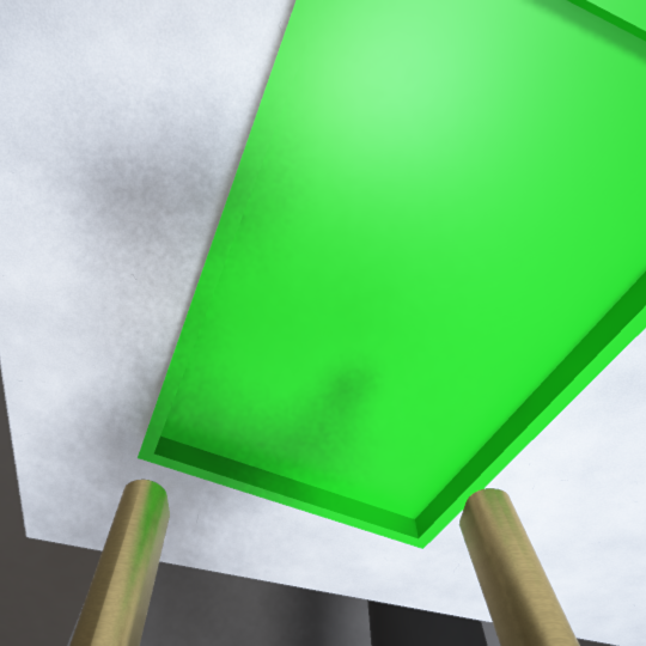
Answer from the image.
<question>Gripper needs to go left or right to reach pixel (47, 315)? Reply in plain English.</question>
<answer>I'm going with left.</answer>
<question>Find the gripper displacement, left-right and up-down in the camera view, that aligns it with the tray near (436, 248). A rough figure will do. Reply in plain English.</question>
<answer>The move is 5 cm to the right and 3 cm up.</answer>
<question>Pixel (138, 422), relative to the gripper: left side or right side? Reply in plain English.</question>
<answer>Left, judging by the image.</answer>
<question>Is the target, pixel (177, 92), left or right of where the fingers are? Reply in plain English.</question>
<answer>Hmm, left.</answer>
